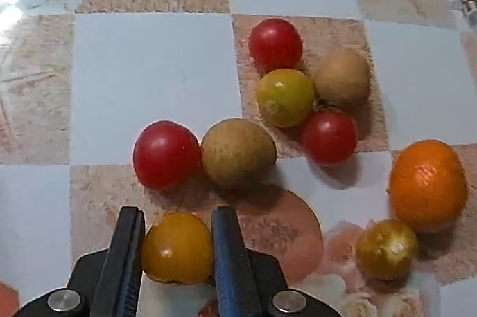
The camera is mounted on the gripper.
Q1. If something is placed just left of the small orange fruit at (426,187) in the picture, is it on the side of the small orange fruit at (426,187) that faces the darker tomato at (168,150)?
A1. yes

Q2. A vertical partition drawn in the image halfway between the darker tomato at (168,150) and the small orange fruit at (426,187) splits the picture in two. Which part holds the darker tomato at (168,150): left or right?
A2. left

